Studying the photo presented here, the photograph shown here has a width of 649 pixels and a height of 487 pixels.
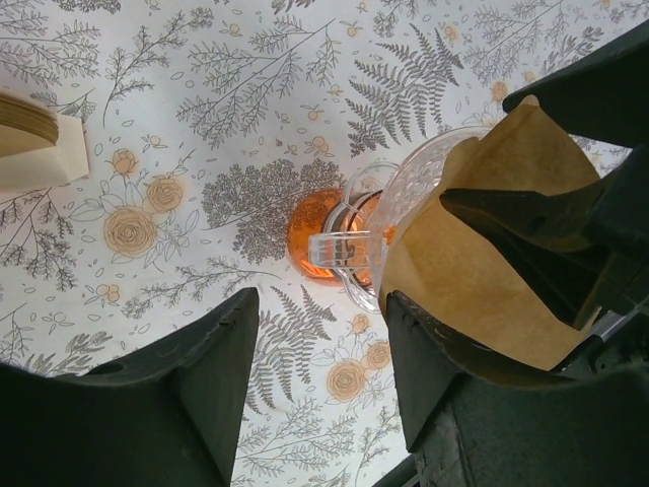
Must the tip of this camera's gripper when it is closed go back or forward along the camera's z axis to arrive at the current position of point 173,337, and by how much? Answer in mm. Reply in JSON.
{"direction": "back", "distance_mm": 54}

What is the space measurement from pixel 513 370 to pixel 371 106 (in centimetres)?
34.1

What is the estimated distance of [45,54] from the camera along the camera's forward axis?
29.4cm

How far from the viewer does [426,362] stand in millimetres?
93

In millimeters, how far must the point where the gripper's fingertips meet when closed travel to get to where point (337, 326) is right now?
236

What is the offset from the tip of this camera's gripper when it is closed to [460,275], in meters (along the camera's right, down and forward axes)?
(0.069, -0.005, 0.047)

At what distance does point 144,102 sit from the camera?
317mm

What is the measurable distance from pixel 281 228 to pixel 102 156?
0.154 metres

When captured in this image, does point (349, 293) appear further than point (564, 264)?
Yes

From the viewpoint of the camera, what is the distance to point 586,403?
0.041 metres

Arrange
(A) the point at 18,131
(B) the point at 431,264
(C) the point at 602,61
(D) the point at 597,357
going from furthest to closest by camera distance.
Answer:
(D) the point at 597,357
(A) the point at 18,131
(B) the point at 431,264
(C) the point at 602,61

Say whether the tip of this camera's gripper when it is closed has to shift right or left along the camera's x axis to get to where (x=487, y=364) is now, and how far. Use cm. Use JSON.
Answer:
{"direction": "right", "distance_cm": 3.4}

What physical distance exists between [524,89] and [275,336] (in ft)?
0.900

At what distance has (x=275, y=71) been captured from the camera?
0.347 m

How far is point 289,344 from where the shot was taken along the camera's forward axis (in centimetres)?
36.5

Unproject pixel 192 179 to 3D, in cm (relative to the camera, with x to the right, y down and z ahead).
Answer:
(-11.2, -5.7, 33.1)

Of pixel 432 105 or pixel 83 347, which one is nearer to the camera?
pixel 83 347

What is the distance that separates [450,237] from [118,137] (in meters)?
0.268

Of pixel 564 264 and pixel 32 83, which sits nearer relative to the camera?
pixel 564 264

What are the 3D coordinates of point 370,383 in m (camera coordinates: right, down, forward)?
(0.044, 0.135, 0.393)

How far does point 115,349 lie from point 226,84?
0.785ft

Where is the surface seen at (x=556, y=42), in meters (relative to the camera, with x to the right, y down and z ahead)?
(0.258, -0.230, 0.438)

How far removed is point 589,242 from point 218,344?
0.087m

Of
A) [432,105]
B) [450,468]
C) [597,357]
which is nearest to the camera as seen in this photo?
[450,468]

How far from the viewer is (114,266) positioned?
31.7cm

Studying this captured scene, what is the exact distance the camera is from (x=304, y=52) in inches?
13.92

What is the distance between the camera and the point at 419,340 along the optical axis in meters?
0.100
